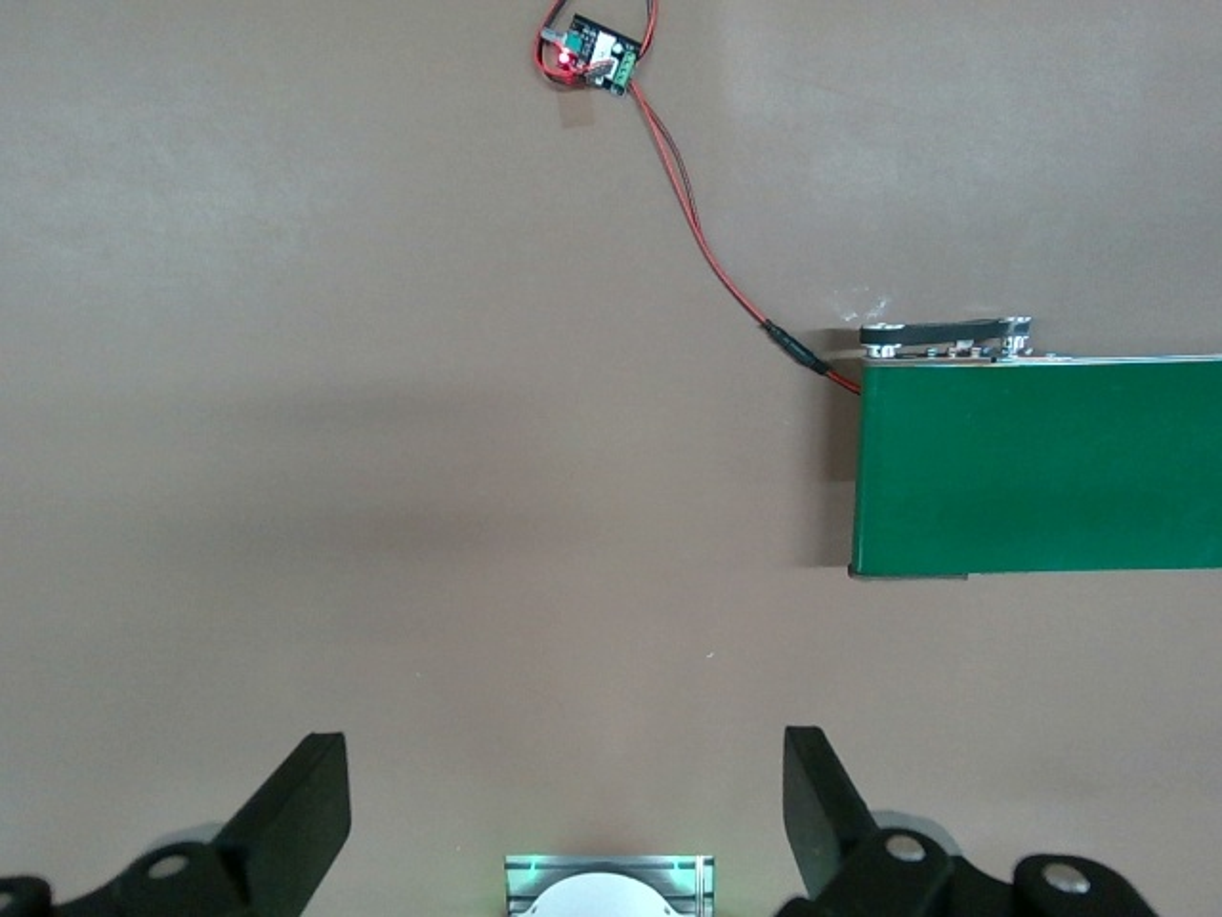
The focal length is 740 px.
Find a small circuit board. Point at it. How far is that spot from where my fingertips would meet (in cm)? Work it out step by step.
Where the fingertips would meet: at (570, 747), depth ≈ 16.4 cm
Small circuit board: at (604, 56), depth ≈ 48.9 cm
Forward = object depth - fingertip depth = 48.9 - 16.4 = 32.5 cm
Right of the fingertips ≈ 0.2 cm
Down from the fingertips ≈ -33.5 cm
Total distance = √(forward² + right² + down²) = √(32.5² + 0.2² + (-33.5)²) = 46.7 cm
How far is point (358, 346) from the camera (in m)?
0.559
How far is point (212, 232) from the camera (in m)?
0.538
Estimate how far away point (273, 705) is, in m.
0.648
